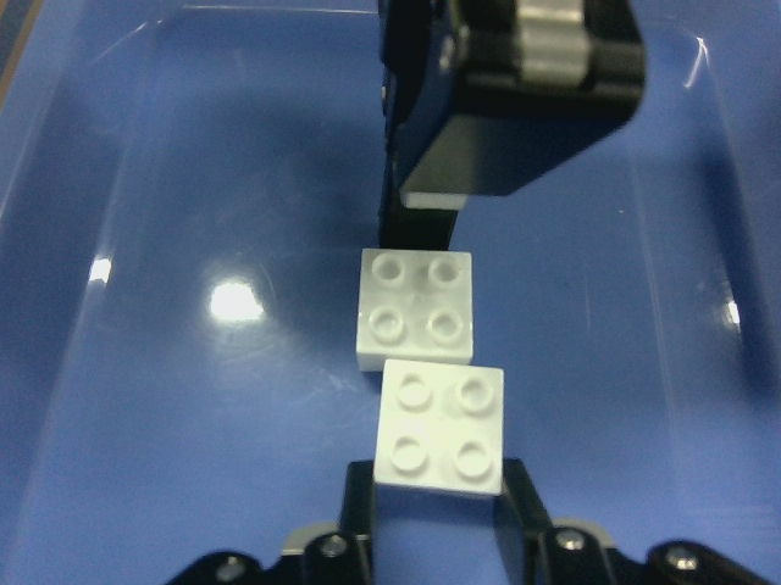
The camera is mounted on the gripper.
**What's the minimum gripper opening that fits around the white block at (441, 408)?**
Roughly 3.1 cm.

